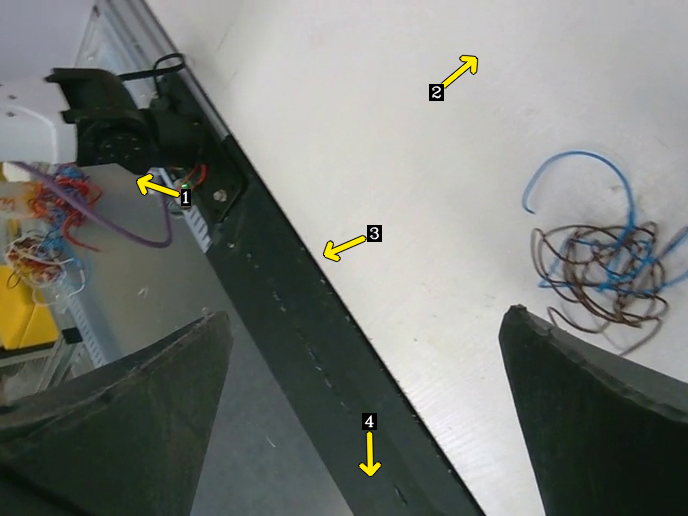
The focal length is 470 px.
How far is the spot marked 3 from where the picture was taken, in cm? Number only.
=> 44.9
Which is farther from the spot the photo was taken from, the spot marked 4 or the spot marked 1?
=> spot marked 1
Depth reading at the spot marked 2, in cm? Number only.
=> 34.2
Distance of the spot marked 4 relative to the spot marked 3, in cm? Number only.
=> 21.4
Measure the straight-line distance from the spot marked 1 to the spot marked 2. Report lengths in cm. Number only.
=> 49.3
